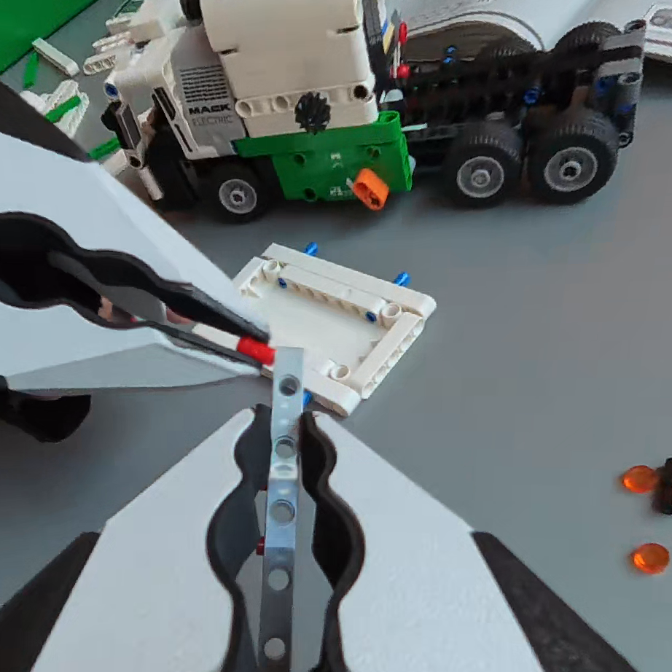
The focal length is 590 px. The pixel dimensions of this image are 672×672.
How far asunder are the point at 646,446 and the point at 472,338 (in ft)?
0.228

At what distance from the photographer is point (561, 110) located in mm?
265

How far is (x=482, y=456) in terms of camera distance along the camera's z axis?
191 millimetres

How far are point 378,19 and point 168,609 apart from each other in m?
0.228

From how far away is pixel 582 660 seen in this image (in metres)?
0.068

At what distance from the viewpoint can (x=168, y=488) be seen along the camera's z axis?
0.099m

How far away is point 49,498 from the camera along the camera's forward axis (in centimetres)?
22.1

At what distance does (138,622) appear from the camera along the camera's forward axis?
7.0 cm

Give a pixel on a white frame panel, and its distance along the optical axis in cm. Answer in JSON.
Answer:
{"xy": [337, 318], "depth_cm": 24.6}

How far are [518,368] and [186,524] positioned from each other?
150mm

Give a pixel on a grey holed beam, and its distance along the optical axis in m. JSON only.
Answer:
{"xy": [282, 506], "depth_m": 0.137}

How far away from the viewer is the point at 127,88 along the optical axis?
0.870ft

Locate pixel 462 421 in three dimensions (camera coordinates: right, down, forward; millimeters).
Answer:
(42, 32, 202)

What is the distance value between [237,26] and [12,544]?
8.21 inches

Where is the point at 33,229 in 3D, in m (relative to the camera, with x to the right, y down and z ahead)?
(-0.080, -0.025, 0.160)

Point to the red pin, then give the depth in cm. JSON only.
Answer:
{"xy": [253, 349], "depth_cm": 15.0}

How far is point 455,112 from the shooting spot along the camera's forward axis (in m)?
0.272
